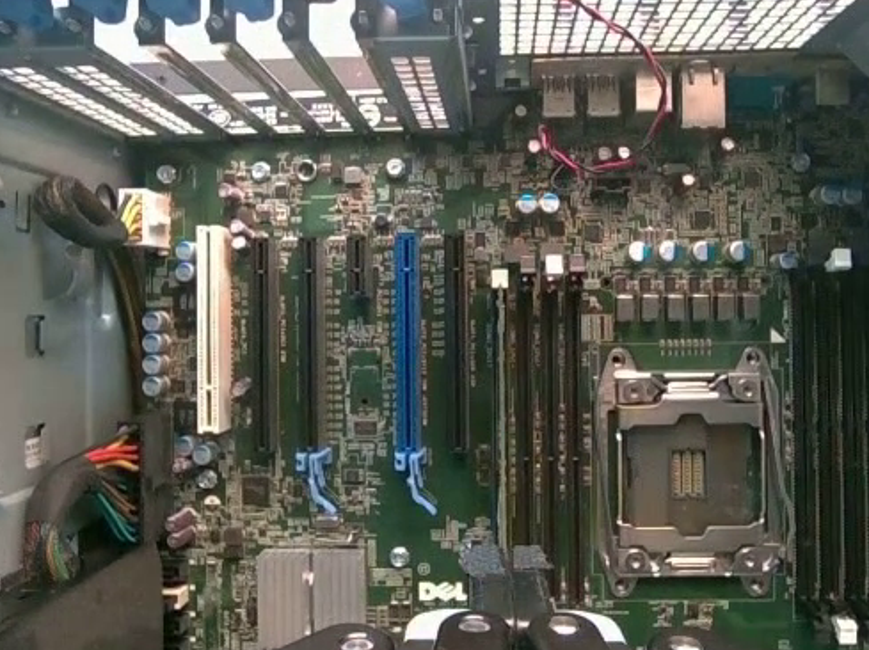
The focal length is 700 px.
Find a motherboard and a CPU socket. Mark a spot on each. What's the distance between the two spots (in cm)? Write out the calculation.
Motherboard: pixel (621, 377), depth ≈ 29.6 cm
CPU socket: pixel (692, 498), depth ≈ 29.3 cm
Offset in the image plane ≈ 5.9 cm
Depth offset = 29.6 - 29.3 = 0.3 cm
Straight-line distance = √(offset in the image plane² + depth offset²) = √(5.9² + 0.3²) = 5.9 cm
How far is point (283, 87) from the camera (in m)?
0.240
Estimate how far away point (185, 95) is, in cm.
24.5
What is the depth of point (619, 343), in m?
0.298
